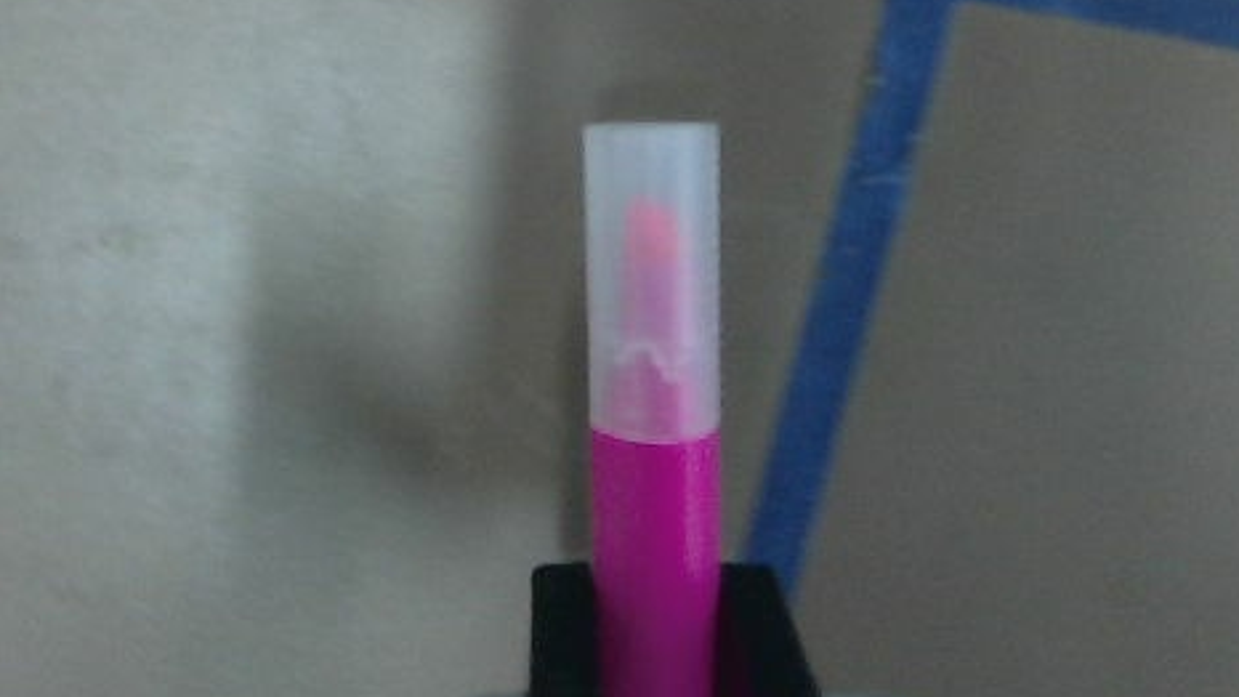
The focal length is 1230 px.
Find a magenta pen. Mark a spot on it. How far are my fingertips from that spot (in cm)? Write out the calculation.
Where the fingertips would meet: at (652, 640), depth ~ 16.0 cm
Magenta pen: at (647, 168), depth ~ 14.3 cm
Forward = object depth - fingertip depth = 14.3 - 16.0 = -1.7 cm
Right of the fingertips ~ -0.2 cm
Down from the fingertips ~ -6.1 cm
Total distance = sqrt(forward**2 + right**2 + down**2) = sqrt((-1.7)**2 + (-0.2)**2 + (-6.1)**2) = 6.3 cm
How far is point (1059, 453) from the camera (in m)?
0.201
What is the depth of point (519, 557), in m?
0.197
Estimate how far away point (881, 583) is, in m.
0.200
